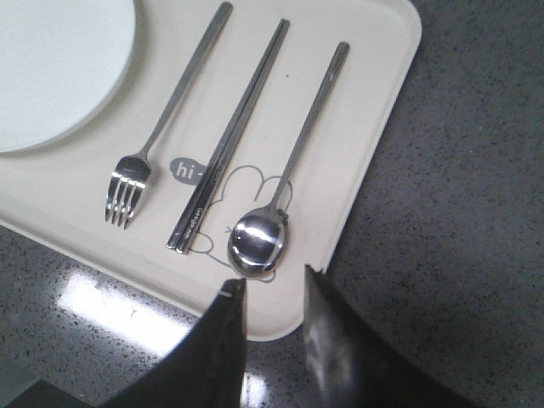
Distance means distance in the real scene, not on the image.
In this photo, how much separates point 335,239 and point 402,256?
48 mm

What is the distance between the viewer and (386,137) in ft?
0.987

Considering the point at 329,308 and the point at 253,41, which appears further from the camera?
the point at 253,41

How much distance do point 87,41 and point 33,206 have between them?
132 mm

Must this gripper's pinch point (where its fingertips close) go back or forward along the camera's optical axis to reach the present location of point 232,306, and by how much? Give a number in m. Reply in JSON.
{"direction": "back", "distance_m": 0.022}

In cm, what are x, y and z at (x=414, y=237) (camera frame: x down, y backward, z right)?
(2.9, -28.2, 9.7)

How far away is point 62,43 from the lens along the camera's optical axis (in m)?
0.325

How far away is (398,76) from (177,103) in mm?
163

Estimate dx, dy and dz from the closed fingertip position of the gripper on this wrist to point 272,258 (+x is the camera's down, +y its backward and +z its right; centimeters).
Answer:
(1.1, -16.0, -0.1)

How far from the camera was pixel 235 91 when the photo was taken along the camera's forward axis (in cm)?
31.2

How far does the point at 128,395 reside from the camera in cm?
6.4

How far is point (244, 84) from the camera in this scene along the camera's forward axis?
0.313 metres

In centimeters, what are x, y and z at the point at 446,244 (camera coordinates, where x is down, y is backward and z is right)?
(3.3, -28.0, 11.8)

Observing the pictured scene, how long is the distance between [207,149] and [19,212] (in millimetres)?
138

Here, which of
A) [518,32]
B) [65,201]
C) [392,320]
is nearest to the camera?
[392,320]

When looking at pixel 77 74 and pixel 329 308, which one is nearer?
pixel 329 308

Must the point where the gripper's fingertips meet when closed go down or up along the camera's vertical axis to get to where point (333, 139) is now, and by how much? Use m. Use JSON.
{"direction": "up", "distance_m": 0.071}

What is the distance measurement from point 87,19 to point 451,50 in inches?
11.00

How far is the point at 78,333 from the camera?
10.82 inches

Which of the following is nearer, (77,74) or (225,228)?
(225,228)

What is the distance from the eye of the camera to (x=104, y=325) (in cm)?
27.6

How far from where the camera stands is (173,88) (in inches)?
12.38

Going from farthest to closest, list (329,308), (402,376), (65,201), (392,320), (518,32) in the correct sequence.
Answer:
(518,32)
(65,201)
(392,320)
(329,308)
(402,376)

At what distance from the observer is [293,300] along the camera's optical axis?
0.273 m

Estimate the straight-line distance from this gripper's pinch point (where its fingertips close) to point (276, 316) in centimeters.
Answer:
16.2

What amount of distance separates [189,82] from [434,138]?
0.184 metres

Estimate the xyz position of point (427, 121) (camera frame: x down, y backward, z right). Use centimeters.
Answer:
(-5.3, -30.2, 11.3)
